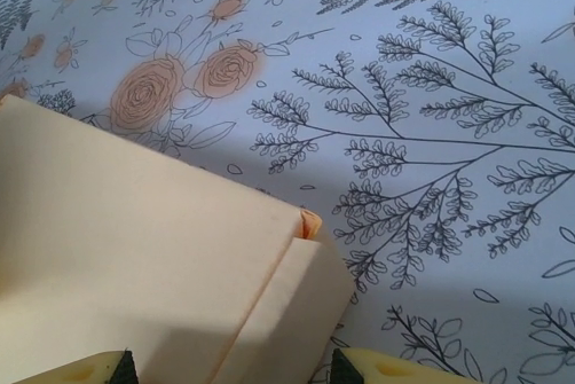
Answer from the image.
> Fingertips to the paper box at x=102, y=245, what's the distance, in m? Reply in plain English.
Distance from the claw tips to the paper box at x=102, y=245 is estimated at 0.047 m.
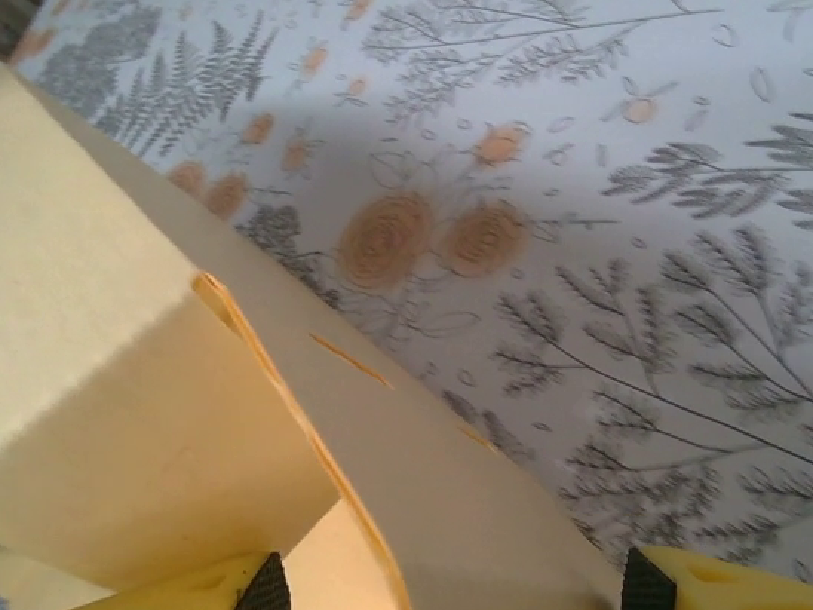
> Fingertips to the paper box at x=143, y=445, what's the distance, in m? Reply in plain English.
Distance from the claw tips to the paper box at x=143, y=445 is estimated at 0.051 m.
